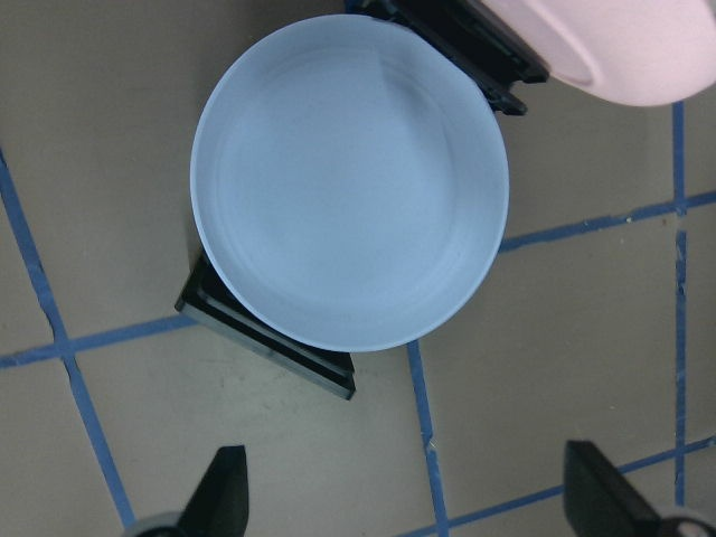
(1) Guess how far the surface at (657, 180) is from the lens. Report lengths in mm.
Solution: 408 millimeters
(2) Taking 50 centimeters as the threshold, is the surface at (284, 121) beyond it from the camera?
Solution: no
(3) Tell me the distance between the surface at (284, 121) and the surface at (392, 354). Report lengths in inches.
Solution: 7.5 inches
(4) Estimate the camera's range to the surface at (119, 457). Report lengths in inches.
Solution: 14.6 inches
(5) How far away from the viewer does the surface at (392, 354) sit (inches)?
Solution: 15.7 inches
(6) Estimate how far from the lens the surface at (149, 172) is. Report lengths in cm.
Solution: 33.6 centimeters
